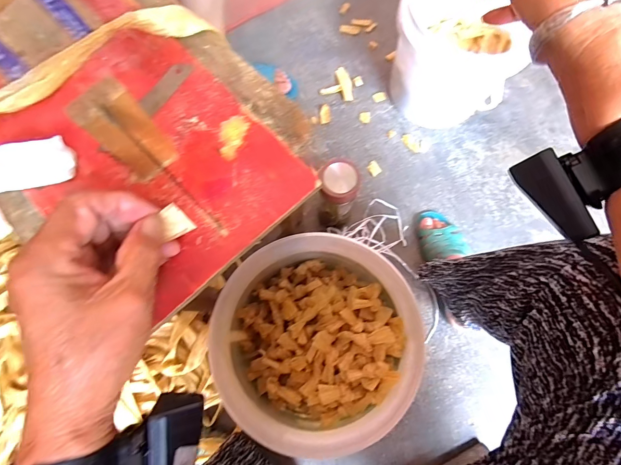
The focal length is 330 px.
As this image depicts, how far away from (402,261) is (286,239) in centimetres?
30.3

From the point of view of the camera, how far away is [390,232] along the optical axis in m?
0.691

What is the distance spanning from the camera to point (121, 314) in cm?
17.1

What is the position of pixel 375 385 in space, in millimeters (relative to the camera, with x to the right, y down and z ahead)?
(84, 198, 434)

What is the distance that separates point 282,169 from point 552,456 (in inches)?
12.77

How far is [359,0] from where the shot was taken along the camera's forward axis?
2.762 feet

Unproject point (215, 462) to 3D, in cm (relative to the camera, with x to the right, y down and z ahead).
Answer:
(-11.7, 28.5, 41.4)

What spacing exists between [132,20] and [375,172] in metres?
0.543

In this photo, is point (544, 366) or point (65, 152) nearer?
point (65, 152)

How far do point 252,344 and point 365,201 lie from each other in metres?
0.372

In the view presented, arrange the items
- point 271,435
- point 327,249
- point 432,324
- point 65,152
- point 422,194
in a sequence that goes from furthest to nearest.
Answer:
point 422,194 → point 432,324 → point 327,249 → point 271,435 → point 65,152

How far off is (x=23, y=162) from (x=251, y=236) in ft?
0.569

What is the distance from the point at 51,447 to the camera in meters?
0.154

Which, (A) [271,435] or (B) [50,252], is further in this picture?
(A) [271,435]

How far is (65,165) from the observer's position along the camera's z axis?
24.5cm

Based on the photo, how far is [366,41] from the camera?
0.830 meters

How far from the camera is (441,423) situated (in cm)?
60.8

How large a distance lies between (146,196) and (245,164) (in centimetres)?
7.8

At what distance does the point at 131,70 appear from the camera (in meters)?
0.280

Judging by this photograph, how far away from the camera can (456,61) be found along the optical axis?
700 millimetres

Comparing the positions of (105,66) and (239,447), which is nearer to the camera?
(105,66)

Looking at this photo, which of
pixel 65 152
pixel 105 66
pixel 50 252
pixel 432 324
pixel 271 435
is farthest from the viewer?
pixel 432 324

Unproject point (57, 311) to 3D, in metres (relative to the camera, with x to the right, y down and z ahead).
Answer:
(-0.119, 0.037, 0.158)
